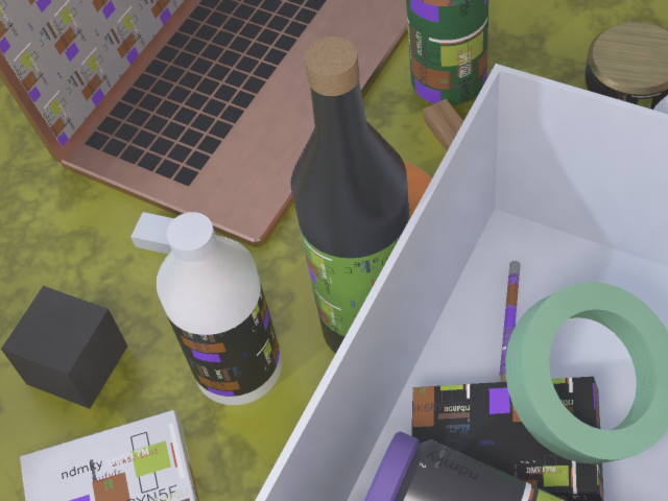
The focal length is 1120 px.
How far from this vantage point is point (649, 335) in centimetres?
70.9

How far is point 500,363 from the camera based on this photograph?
84.1cm

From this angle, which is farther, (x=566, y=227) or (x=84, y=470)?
(x=566, y=227)

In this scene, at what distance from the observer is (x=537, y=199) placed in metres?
0.89

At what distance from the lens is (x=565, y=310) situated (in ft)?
2.28

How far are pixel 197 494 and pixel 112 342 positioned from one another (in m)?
0.14

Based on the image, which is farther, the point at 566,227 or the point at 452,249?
the point at 566,227

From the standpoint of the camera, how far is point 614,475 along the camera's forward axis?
78.8 cm

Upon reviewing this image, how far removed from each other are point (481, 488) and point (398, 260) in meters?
0.16

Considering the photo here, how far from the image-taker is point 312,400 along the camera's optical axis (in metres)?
0.66

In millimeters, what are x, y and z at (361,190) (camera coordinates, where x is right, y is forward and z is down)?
(17, 693, -37)

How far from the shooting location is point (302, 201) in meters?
0.71

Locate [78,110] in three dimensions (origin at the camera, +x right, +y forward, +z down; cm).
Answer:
(-22.5, 99.1, -12.4)

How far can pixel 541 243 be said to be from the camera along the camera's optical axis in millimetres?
902

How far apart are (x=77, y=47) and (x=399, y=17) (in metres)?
0.29

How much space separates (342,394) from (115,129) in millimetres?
413
